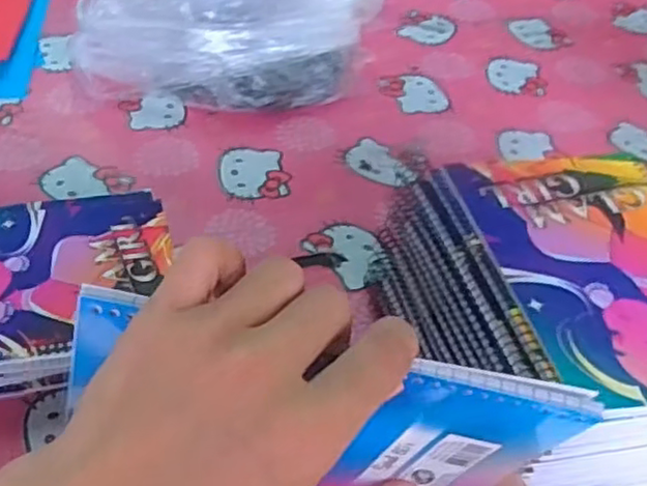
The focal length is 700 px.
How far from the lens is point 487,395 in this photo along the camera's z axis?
0.27 meters

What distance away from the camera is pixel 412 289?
1.796 feet

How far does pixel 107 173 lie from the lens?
2.285ft

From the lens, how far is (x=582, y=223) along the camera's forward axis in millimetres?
494

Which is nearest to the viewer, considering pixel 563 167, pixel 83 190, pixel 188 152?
pixel 563 167

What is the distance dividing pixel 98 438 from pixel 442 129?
2.286 feet

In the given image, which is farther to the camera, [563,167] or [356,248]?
[356,248]

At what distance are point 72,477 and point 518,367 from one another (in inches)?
11.48

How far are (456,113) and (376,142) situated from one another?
0.12 m

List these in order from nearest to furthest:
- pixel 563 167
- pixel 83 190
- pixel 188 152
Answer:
pixel 563 167, pixel 83 190, pixel 188 152

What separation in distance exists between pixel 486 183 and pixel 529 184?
0.03m

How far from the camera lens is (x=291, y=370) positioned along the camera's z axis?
209 millimetres

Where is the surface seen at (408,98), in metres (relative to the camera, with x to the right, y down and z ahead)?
(0.095, -0.171, 0.868)

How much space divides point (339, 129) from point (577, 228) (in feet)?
1.24

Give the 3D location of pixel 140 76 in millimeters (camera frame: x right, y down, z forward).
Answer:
(-204, -183, 751)

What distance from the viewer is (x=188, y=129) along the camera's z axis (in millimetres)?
770

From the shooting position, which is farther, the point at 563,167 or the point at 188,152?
the point at 188,152

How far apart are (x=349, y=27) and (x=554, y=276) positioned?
470 millimetres

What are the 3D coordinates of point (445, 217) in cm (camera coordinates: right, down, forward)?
(8.0, -1.7, 49.8)

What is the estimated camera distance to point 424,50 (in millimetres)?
957

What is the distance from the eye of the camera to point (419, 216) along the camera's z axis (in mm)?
527

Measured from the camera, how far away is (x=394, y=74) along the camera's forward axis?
913 millimetres
